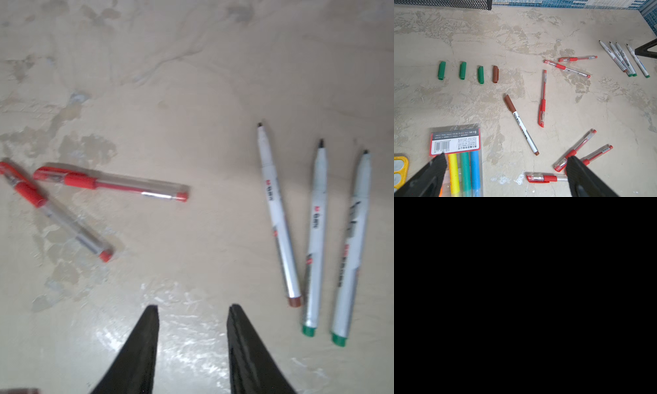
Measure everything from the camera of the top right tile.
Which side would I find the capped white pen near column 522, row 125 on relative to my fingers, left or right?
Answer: For the capped white pen near column 522, row 125, it's right.
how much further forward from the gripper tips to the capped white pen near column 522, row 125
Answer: Close to 172 mm.
